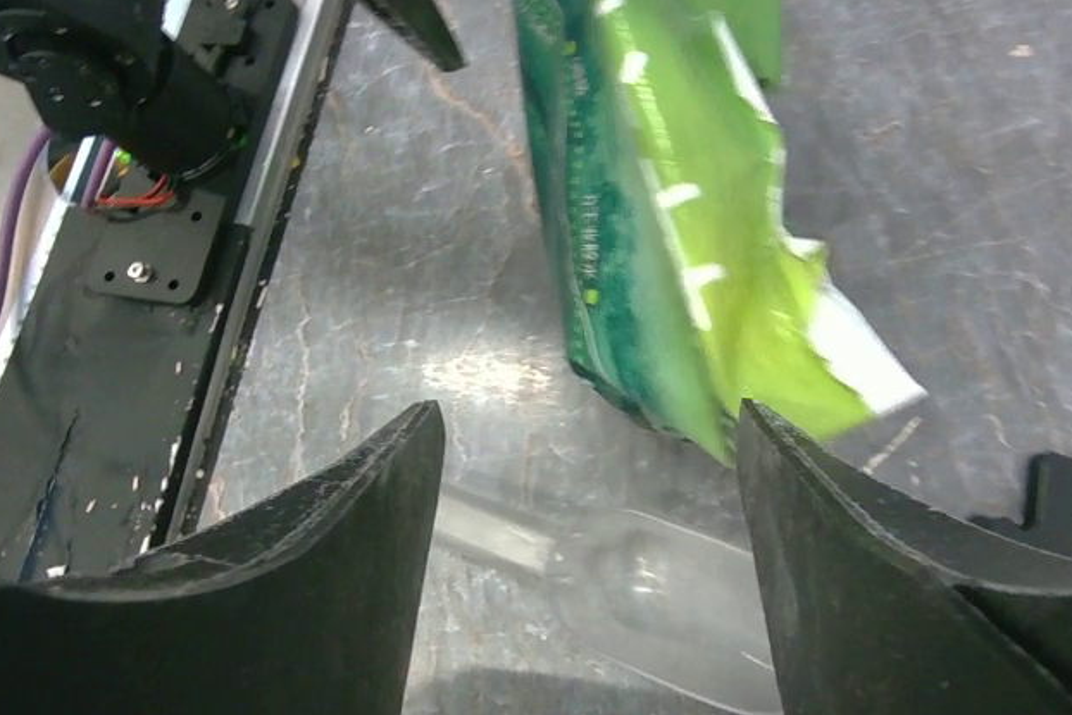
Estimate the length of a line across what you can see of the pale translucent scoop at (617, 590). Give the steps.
Physical span ≈ 6.2 cm
Edges: (594, 649), (647, 516)
Span in pixels = √((647 - 594)² + (649 - 516)²) = 143 px
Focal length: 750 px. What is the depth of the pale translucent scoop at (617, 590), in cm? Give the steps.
Distance = focal length × physical span / span in pixels = 750 × 6.2 / 143 = 32.5 cm
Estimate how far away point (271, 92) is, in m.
0.43
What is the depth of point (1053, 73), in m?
0.37
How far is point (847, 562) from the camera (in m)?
0.09
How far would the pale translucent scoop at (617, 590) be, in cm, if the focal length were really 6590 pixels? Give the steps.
Distance = focal length × physical span / span in pixels = 6590 × 6.2 / 143 = 285.7 cm
